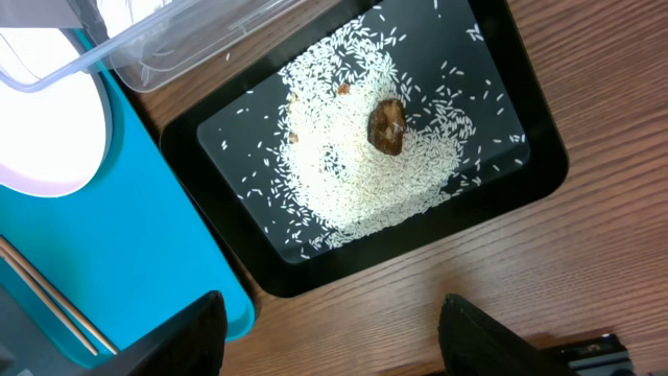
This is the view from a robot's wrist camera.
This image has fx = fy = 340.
- What's the camera's distance to pixel (336, 32)? (Unit: mm) No need to be exact. Leave out the unit.
= 257
- Which one is more distant from the lens: pixel (456, 85) or pixel (38, 140)?
= pixel (38, 140)
- What's the distance from my viewpoint to pixel (375, 200)? (Unit: mm) No need to be exact. Leave out the unit.
= 305
- From the camera, how far is pixel (452, 168)? (Unit: mm) No need to be exact. Leave out the unit.
= 283
- What depth would a depth sensor at the camera report for pixel (25, 101)? (Unit: mm) No need to be exact. Leave out the unit.
= 322
- I'd like the distance from the camera to pixel (624, 56). (Unit: mm) No need to be exact. Leave out the unit.
= 236
- For the log: distance between pixel (336, 32) and pixel (452, 168)? (Unit: mm) No need to be exact. Leave out the unit.
= 143
